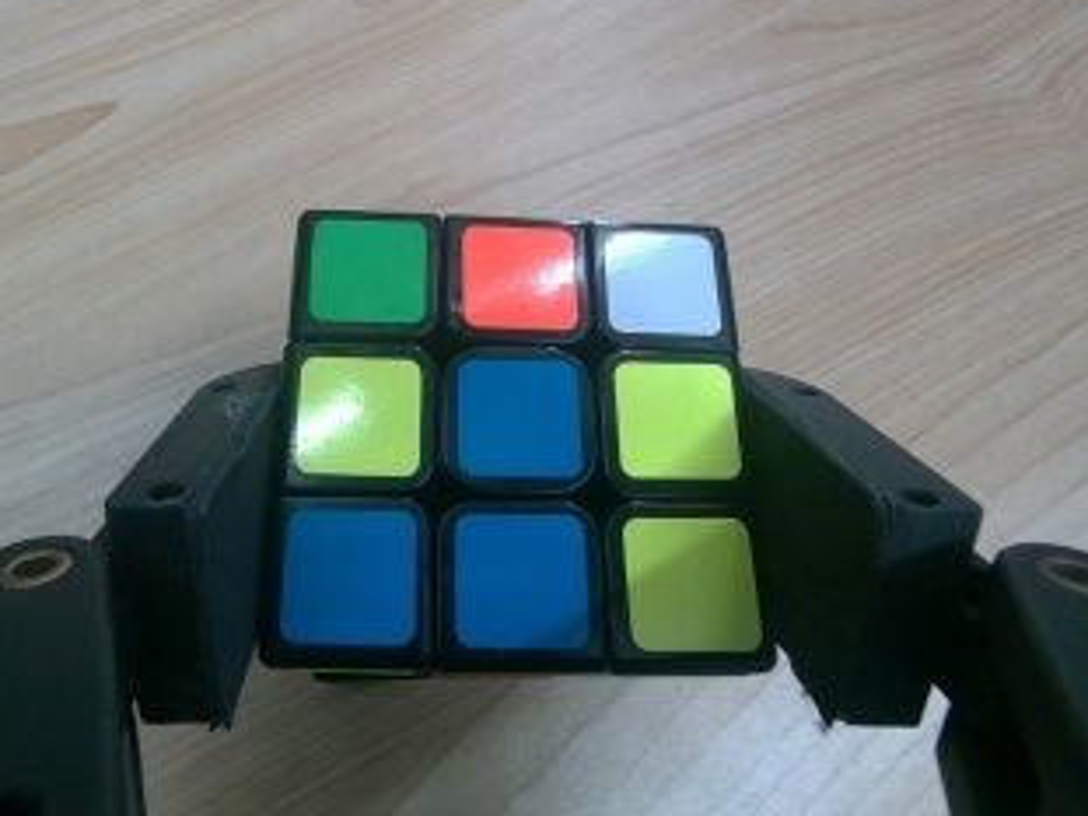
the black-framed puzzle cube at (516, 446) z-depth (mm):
87
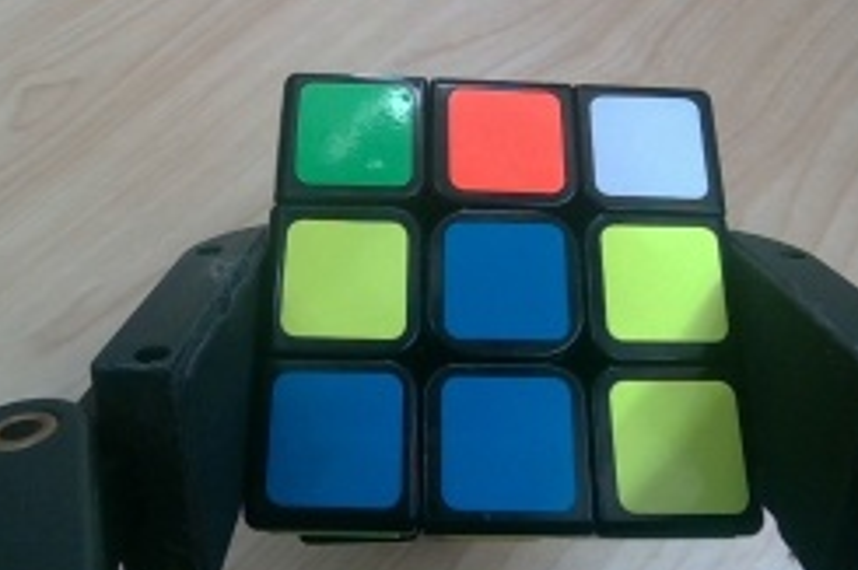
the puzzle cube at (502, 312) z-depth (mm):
83
